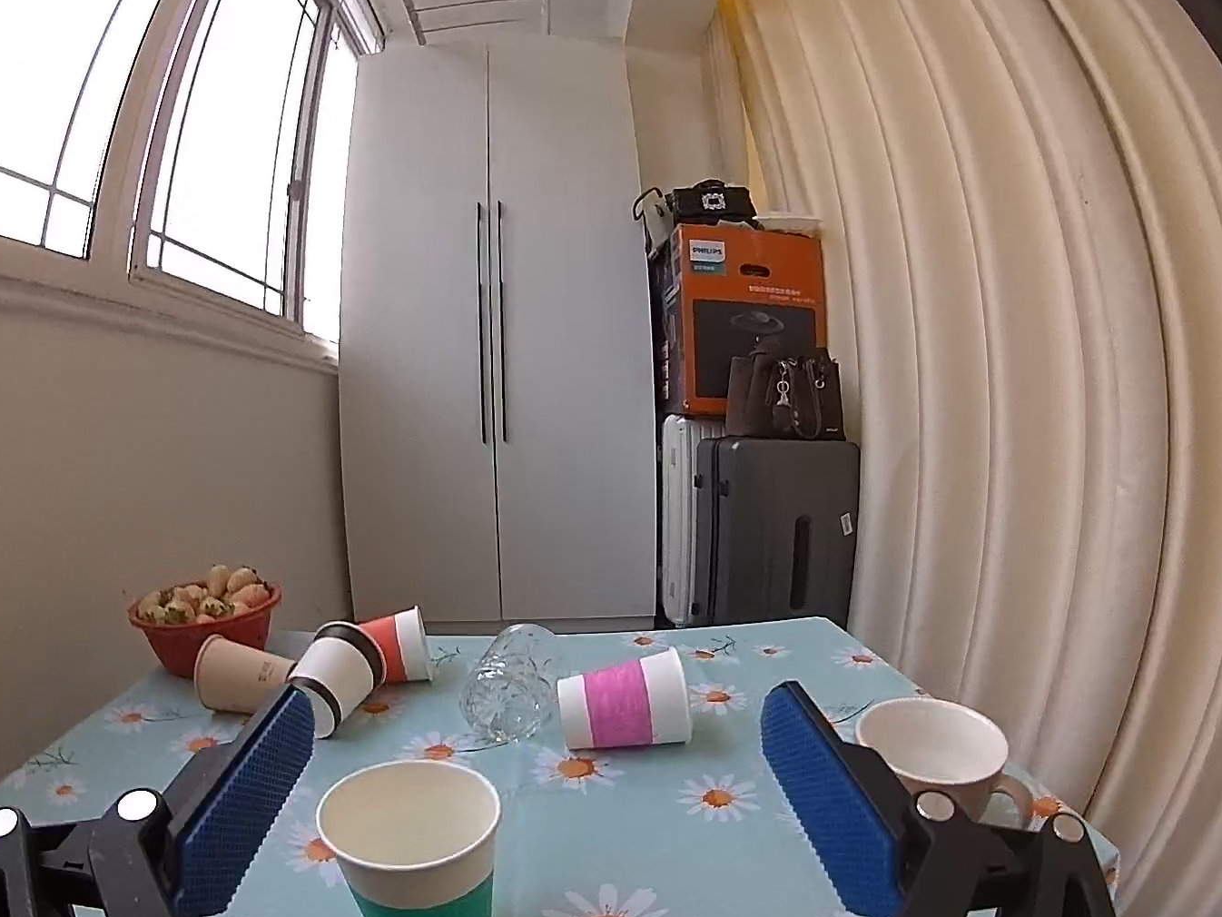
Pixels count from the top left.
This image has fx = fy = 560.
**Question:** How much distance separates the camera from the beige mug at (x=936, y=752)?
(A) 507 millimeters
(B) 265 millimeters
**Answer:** B

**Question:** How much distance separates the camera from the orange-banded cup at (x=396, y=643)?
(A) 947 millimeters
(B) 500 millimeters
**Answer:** B

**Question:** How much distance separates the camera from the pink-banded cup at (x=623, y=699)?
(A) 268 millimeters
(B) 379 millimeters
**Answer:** B

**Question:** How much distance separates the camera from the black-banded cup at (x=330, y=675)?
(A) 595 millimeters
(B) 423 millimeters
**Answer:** B

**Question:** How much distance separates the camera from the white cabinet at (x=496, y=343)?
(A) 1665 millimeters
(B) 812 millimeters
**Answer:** A

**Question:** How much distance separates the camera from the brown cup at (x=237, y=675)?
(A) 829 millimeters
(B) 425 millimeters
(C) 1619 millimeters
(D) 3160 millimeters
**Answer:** B

